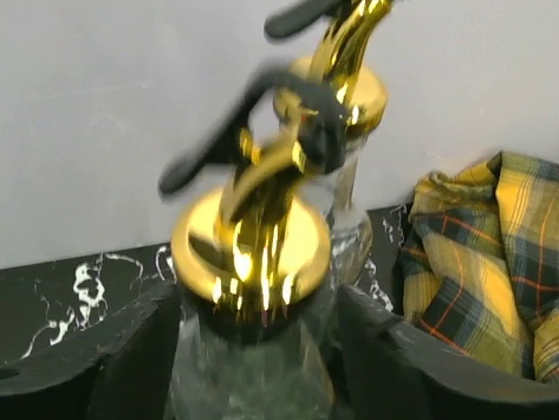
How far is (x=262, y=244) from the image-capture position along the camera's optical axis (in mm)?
101

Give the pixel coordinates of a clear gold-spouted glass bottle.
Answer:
(252,245)

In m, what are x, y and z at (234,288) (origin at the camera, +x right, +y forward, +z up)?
(-0.010, 0.100, -0.017)

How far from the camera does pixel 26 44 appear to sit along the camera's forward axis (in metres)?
0.248

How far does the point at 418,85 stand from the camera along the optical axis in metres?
0.343

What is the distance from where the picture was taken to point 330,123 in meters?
0.086

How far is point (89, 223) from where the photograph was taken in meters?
0.374

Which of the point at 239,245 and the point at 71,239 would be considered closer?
the point at 239,245

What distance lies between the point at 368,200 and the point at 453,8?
0.618 ft

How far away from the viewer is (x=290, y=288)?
3.95 inches

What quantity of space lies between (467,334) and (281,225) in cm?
27.0

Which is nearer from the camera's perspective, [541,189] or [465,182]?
[541,189]

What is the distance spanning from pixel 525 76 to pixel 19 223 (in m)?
0.409

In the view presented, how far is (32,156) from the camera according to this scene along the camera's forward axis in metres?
0.307

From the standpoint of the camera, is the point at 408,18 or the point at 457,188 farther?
the point at 457,188

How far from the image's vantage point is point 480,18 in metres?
0.310

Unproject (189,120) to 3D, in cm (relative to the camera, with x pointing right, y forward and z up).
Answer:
(-6.1, 31.7, 6.1)

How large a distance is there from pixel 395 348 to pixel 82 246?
0.361 m
